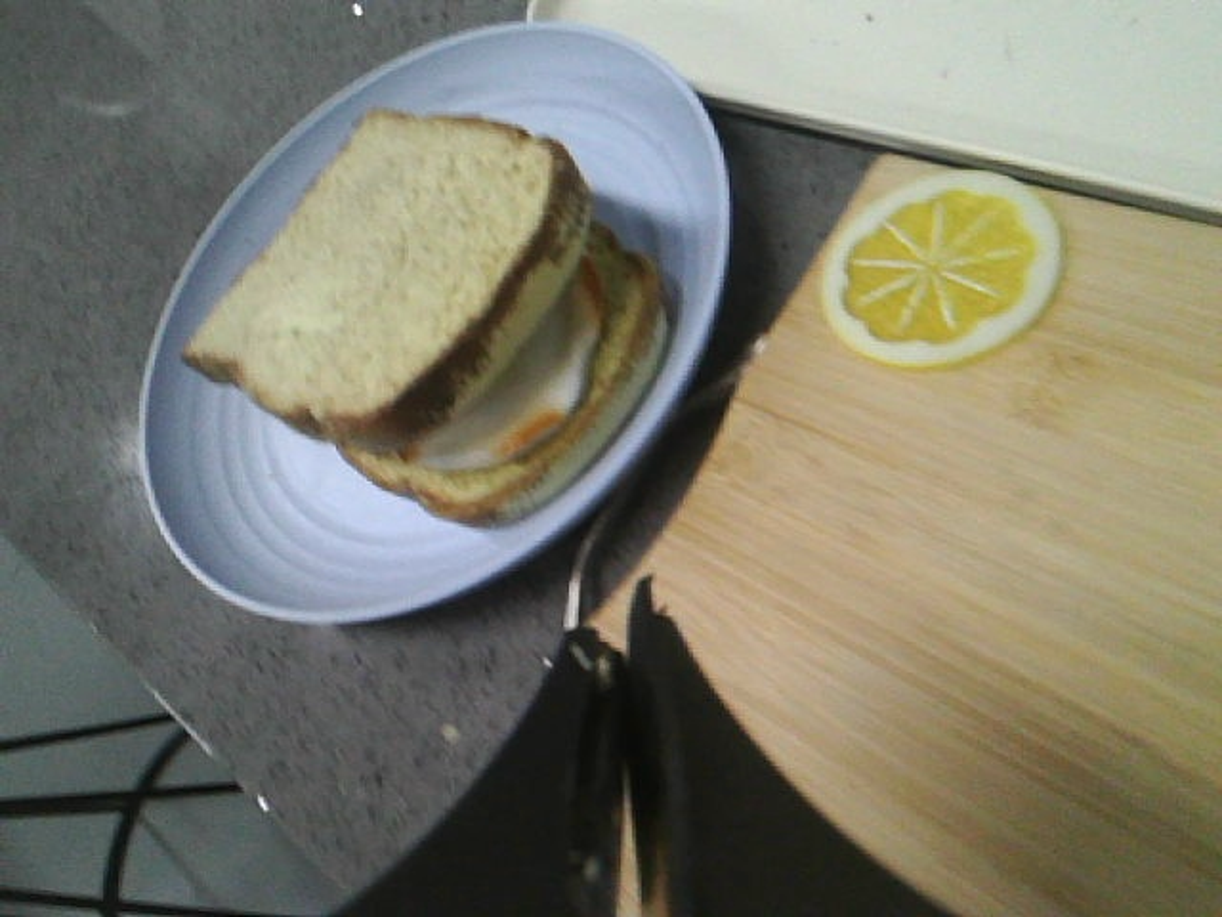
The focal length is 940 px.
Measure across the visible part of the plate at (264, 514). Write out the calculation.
True size ≈ 21.5 cm
Edge pixels: (189, 570), (681, 78)
Size in pixels = √((681 − 189)² + (570 − 78)²) = 696 px
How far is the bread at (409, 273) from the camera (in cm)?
26.2
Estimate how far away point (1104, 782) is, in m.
0.190
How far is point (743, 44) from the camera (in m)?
0.326
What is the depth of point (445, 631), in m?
0.284
